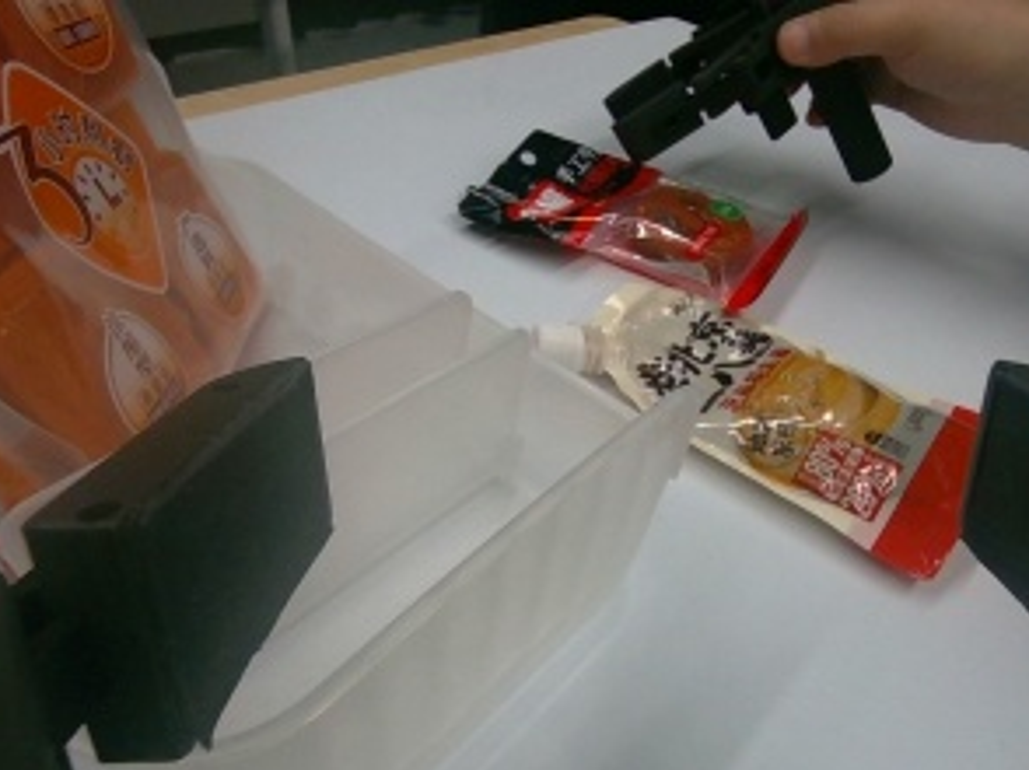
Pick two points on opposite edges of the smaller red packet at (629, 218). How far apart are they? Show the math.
Actual size ≈ 14.8 cm
Endpoints: (490, 176), (778, 264)
Apparent size = √((778 - 490)² + (264 - 176)²) = 301 px
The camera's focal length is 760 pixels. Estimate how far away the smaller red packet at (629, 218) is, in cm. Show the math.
Depth = focal length · actual size / apparent size = 760 · 14.8 / 301 = 37.4 cm
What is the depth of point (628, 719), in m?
0.202
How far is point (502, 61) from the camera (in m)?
0.542
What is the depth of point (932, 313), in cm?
37.2
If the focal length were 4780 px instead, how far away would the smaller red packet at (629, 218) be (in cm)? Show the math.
Depth = focal length · actual size / apparent size = 4780 · 14.8 / 301 = 235.0 cm
